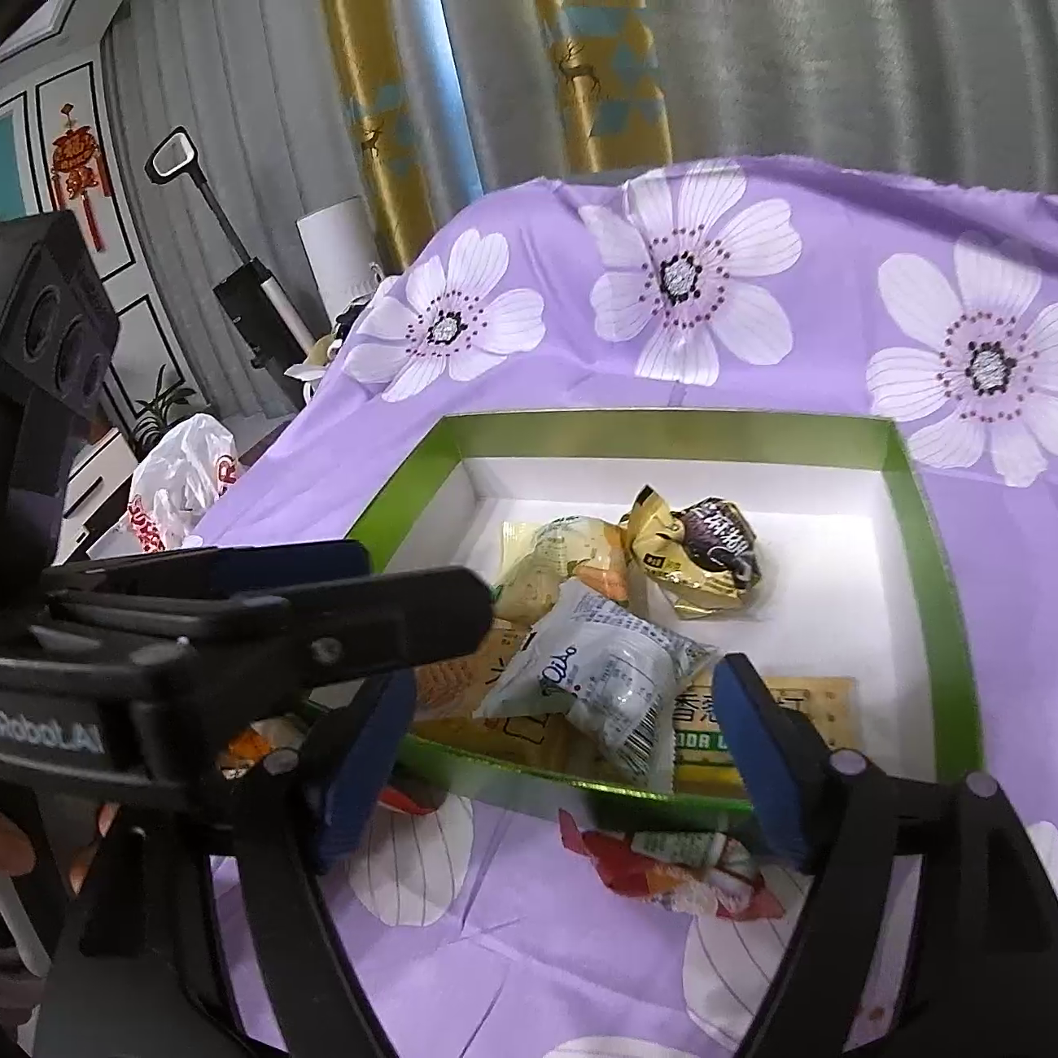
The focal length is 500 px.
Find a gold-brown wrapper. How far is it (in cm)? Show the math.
Pixel: (698, 546)
Endpoints: (649, 487), (742, 605)
Apparent size = √((742 − 649)² + (605 − 487)²) = 150 px
True size ≈ 7.0 cm
Depth = focal length × true size / apparent size = 500 × 7.0 / 150 = 23.3 cm
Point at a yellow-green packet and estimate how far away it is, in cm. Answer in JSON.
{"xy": [560, 562], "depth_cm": 24.0}
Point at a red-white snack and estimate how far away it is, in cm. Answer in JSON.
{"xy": [674, 863], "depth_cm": 12.1}
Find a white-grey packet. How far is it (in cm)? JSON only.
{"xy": [609, 684], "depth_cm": 16.2}
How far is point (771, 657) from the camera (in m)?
0.216
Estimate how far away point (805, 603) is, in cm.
23.4
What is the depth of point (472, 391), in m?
0.461
